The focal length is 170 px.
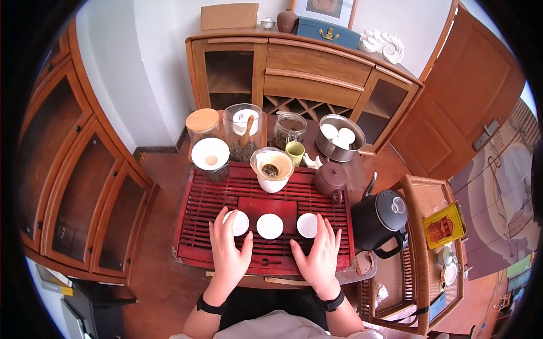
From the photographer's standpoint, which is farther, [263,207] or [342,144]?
[342,144]

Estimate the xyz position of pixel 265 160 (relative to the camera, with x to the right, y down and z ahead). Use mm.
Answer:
(-29, -48, 373)

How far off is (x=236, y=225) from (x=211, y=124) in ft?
0.924

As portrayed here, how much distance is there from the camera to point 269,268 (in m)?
0.340

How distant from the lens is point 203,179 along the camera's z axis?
42.5 centimetres

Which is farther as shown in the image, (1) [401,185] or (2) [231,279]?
(1) [401,185]

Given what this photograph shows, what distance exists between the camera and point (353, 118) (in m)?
1.018

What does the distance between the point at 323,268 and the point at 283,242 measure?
0.363 feet

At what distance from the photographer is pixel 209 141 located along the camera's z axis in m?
0.370

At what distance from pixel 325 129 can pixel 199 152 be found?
0.400 metres

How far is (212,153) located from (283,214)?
216mm

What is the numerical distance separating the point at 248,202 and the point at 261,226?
0.290 ft

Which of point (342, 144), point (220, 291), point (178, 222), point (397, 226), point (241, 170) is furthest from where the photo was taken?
point (342, 144)

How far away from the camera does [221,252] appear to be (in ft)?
0.951

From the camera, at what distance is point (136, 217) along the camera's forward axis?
2.955 ft

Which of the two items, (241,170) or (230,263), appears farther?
(241,170)

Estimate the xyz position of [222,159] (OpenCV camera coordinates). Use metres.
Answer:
(-0.124, -0.052, 0.366)

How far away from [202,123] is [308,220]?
372mm

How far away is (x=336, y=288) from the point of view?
0.303m

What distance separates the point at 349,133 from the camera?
22.83 inches

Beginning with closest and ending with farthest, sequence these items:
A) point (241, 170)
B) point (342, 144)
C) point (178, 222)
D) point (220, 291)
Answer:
point (220, 291), point (178, 222), point (241, 170), point (342, 144)

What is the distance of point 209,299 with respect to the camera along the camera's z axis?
0.273 meters

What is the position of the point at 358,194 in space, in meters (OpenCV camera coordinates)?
(0.254, 0.037, 0.520)
